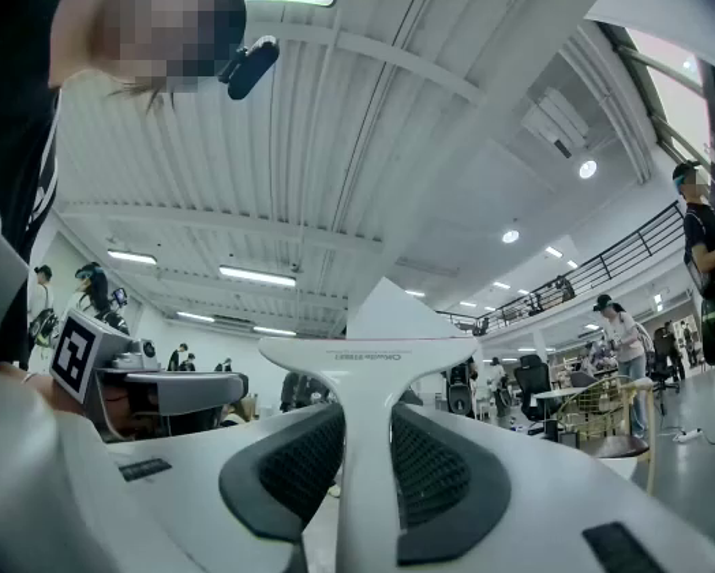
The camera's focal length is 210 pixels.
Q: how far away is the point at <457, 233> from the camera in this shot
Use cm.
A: 617.1 centimeters.
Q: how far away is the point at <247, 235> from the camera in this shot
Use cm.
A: 260.4 centimeters.
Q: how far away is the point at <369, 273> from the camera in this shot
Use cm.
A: 296.0 centimeters.
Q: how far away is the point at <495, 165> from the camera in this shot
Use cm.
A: 398.6 centimeters.
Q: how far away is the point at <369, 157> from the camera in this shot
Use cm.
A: 164.4 centimeters.
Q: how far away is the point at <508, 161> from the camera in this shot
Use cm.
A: 382.3 centimeters.
